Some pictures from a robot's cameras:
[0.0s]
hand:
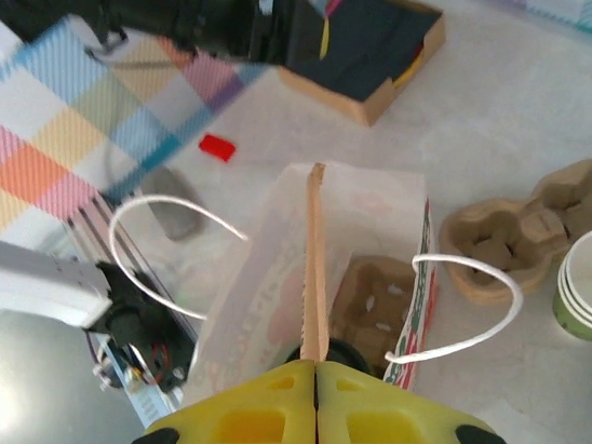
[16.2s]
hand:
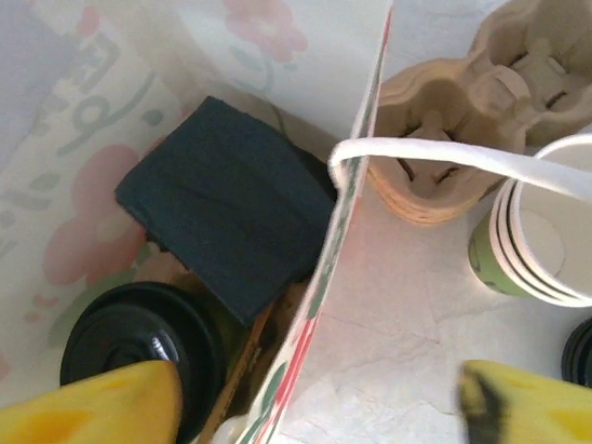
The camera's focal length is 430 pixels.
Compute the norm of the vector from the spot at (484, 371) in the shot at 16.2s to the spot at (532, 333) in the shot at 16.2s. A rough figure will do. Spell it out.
twelve inches
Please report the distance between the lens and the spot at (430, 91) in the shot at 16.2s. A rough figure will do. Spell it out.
twelve inches
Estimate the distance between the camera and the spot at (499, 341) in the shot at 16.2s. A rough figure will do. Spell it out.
thirteen inches
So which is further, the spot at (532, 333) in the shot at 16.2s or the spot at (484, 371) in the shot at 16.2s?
the spot at (532, 333) in the shot at 16.2s
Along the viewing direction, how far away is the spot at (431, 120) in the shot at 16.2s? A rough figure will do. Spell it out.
thirteen inches
